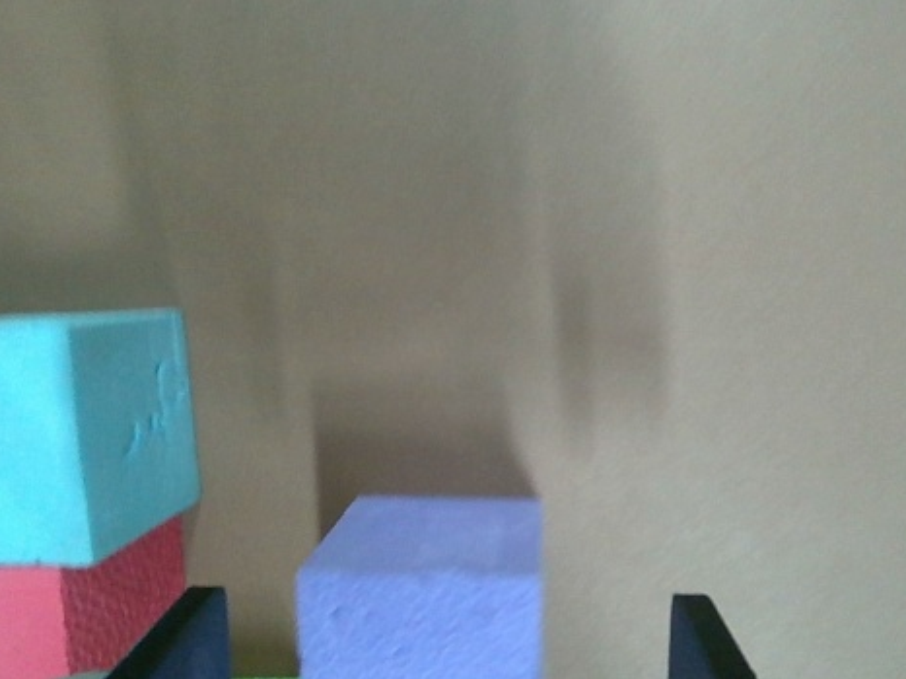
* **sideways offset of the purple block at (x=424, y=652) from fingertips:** 7 mm left.
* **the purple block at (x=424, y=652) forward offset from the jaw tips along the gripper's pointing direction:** 13 mm.
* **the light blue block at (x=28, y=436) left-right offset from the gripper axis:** 104 mm left.
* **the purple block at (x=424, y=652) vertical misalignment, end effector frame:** 11 mm down.
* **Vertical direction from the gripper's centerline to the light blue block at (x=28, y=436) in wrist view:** Up.
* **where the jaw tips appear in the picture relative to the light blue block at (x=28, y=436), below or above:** Below.
